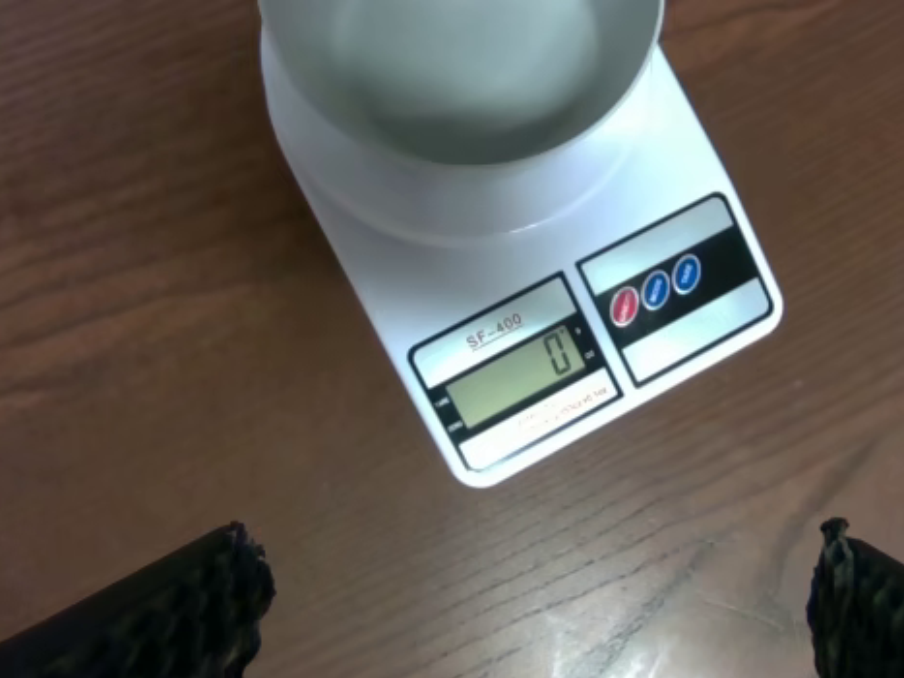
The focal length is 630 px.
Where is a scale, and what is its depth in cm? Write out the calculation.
Location: (560, 274)
Opposite edges: (349, 275), (685, 100)
Span in pixels = √((685 - 349)² + (275 - 100)²) = 379 px
True span ≈ 15.0 cm
Depth = focal length · true span / span in pixels = 630 · 15.0 / 379 = 24.9 cm
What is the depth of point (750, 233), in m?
0.257
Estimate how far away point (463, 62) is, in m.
0.225
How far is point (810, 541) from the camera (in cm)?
27.1
